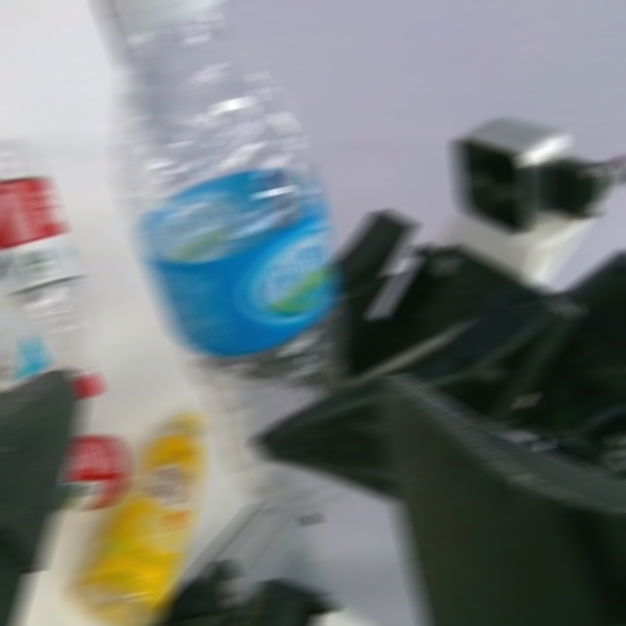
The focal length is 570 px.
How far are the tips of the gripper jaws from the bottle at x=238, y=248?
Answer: 5.1 centimeters
